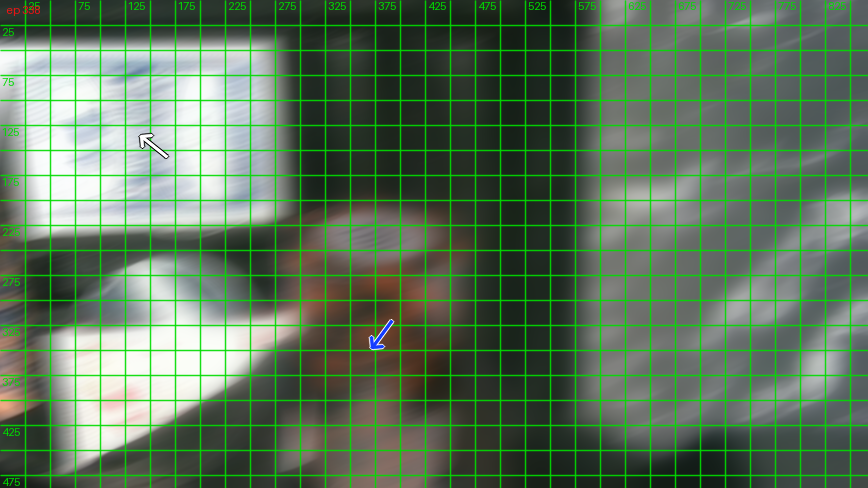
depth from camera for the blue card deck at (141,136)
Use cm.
20.5
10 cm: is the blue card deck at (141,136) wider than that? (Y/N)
N
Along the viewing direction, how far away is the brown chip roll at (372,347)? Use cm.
12.2
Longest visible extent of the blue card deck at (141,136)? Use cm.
9.2
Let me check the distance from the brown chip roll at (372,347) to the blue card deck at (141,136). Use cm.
13.4
